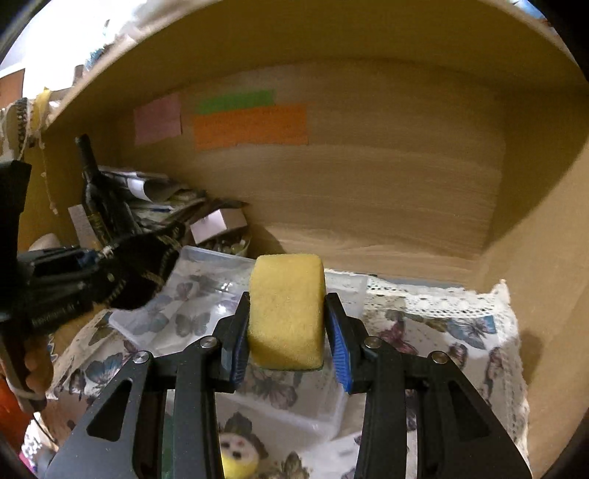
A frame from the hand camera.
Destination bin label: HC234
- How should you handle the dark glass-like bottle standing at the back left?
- Grip it gently but firmly around the body and keep it upright, since it may be breakable.
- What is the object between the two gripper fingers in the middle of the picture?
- It is a yellow block that looks like a sponge.
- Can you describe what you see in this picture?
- Gripper fingers hold a yellow, sponge-like block above a clear plastic bin on a butterfly-patterned cloth, with a dark bottle and other items to the left and a curved wooden panel behind.
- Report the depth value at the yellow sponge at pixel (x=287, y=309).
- 4.1 inches
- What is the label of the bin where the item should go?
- HC234
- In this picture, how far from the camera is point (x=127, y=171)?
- 11.1 inches
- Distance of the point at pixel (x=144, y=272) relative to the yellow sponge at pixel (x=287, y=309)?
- 5.0 inches
